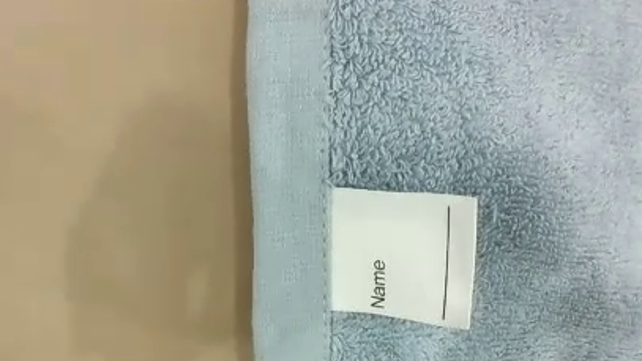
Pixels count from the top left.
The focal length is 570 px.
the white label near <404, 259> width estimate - 36 millimetres
